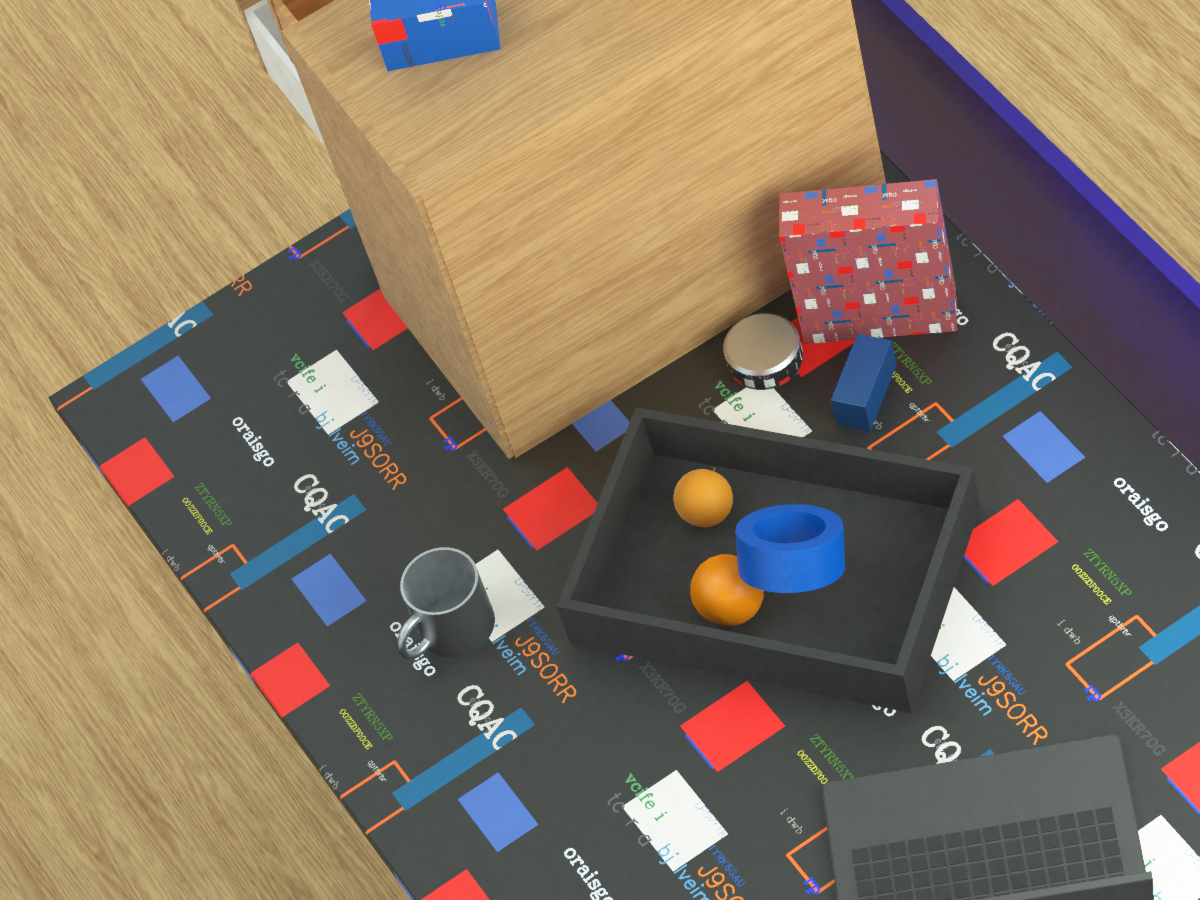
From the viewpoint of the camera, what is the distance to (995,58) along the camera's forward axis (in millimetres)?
5055

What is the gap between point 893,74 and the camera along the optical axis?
13.959 ft

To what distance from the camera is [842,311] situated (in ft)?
13.21

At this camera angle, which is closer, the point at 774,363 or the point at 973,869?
the point at 973,869

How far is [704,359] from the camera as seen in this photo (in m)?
4.09

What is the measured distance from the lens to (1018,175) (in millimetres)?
4078

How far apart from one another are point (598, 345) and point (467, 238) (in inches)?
11.52

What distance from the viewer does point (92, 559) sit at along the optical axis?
485.4 centimetres

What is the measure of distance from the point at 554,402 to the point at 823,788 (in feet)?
1.85

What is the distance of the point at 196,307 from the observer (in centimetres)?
426.9

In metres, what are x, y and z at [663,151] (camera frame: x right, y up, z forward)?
(0.066, 0.312, 3.841)

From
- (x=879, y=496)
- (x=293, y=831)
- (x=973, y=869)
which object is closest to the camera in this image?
(x=973, y=869)

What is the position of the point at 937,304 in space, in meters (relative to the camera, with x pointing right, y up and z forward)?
(0.368, 0.159, 4.010)

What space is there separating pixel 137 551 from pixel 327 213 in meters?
0.58

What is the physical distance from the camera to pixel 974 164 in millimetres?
4186

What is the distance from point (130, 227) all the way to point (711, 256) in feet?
4.62

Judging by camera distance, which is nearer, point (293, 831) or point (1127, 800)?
point (1127, 800)

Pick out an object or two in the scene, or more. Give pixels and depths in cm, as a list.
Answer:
- mug [445,605]: 396.4 cm
